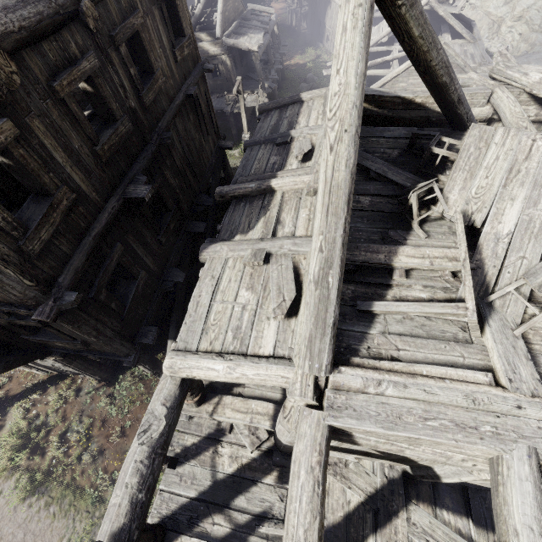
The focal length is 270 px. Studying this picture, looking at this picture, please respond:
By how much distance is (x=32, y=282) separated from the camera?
427 cm

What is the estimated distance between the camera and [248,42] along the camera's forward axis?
1859 centimetres

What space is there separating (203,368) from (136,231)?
4340mm

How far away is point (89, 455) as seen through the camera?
8.03m

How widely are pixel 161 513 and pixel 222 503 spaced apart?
3.93ft

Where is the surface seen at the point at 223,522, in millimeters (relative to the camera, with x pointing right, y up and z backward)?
(-894, -4691, -5062)

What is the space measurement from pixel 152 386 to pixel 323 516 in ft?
25.4

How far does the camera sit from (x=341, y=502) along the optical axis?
5.06m

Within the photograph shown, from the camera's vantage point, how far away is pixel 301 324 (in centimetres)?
396

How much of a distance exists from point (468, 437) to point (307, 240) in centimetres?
339

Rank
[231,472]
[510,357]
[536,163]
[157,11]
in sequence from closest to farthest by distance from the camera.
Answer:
[510,357], [536,163], [231,472], [157,11]

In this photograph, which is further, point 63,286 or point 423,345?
point 63,286

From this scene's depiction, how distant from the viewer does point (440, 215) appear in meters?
4.80

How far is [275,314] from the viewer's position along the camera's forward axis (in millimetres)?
4027

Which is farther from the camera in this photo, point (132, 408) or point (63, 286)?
point (132, 408)

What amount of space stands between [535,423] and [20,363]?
374 inches

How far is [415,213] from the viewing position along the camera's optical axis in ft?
15.0

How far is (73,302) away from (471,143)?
742 centimetres

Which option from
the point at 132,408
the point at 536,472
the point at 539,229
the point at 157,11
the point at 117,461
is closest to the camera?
the point at 536,472

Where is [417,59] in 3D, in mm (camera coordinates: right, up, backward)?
(2502, 3618, -4641)

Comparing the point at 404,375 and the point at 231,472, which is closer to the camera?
the point at 404,375

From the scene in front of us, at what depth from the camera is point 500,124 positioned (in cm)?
824

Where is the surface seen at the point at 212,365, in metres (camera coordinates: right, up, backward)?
(-0.86, -1.39, -3.98)
